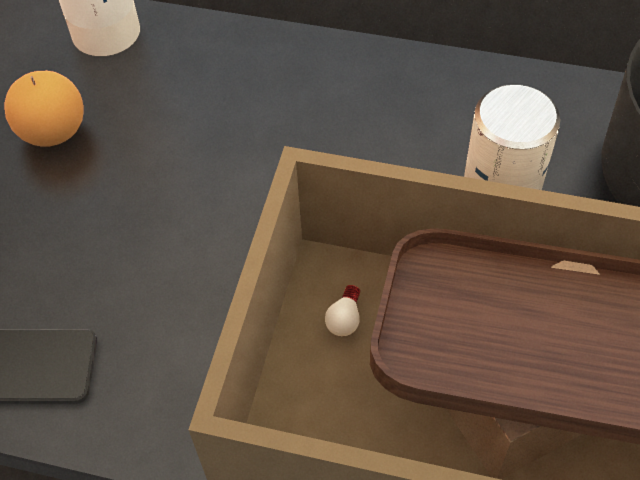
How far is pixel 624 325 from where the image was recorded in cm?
70.3

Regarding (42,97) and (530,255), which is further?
(42,97)

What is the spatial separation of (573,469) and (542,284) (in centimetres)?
15.1

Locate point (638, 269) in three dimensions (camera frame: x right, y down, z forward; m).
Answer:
(0.253, 0.023, 0.744)

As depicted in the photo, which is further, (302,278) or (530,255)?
(302,278)

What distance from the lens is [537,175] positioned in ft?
2.755

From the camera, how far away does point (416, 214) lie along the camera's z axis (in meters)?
0.801

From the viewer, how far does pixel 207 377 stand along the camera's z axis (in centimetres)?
67.2

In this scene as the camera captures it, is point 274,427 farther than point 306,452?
Yes

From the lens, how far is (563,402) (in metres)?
0.643

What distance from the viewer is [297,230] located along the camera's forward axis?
2.772 feet

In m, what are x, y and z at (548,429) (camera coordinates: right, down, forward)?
(0.170, 0.141, 0.697)

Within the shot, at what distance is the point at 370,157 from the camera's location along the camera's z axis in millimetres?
933

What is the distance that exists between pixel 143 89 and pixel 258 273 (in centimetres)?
35.8

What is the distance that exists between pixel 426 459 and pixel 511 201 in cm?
21.9

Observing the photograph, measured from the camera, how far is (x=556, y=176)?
0.913m

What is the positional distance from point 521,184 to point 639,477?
0.878ft
